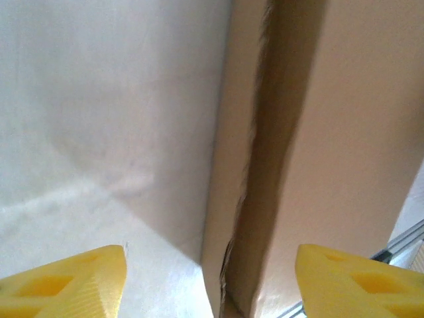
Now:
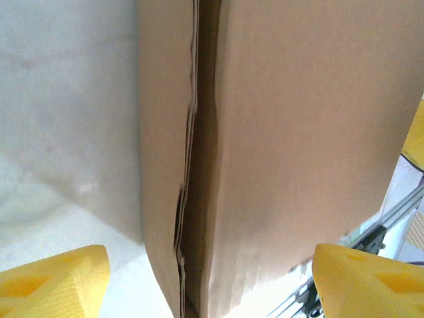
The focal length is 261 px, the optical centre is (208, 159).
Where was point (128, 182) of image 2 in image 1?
[194, 179]
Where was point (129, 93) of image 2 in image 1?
[208, 112]
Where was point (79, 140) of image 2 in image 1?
[169, 143]
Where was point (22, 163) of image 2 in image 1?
[132, 156]
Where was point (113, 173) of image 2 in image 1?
[186, 170]
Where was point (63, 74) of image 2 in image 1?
[170, 95]
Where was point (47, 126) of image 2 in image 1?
[152, 130]
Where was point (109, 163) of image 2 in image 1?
[184, 163]
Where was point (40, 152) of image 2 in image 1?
[144, 149]
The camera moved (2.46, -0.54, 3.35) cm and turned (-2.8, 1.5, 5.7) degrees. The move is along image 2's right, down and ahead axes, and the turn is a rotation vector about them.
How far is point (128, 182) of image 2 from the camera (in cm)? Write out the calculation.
In image 1: (194, 179)
Lens distortion: small
Corrected for the turn = (194, 179) rotated by (2.8, -1.5, -5.7) degrees = (189, 168)
Disparity in x = 189 - 128 = 61 px
Pixels from centre = 189 - 208 = -19 px
Depth = (focal length × move right - pixels from centre × move ahead) / disparity = (261 × 2.46 - (-19) × 3.35) / 61 = (642.06 - (-63.65)) / 61 = 705.71 / 61 = 11.6 cm
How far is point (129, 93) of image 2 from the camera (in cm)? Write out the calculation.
In image 1: (208, 112)
Lens distortion: small
Corrected for the turn = (208, 112) rotated by (2.8, -1.5, -5.7) degrees = (196, 99)
Disparity in x = 196 - 129 = 67 px
Pixels from centre = 196 - 208 = -12 px
Depth = (focal length × move right - pixels from centre × move ahead) / disparity = (261 × 2.46 - (-12) × 3.35) / 67 = (642.06 - (-40.2)) / 67 = 682.26 / 67 = 10.2 cm
